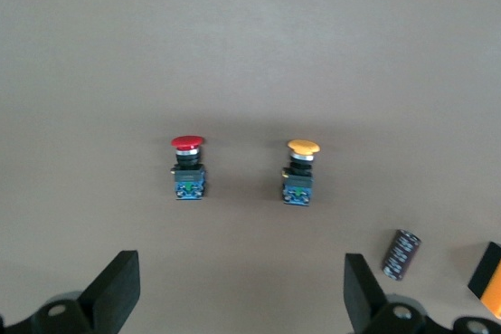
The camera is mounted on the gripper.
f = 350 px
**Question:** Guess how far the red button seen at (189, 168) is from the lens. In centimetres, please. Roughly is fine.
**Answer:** Roughly 44cm from the viewpoint.

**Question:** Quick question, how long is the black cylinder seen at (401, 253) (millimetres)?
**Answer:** My estimate is 67mm.

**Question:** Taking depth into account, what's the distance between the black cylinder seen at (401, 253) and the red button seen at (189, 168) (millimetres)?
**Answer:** About 297mm apart.

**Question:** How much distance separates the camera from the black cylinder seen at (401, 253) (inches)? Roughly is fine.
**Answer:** 18in or so.

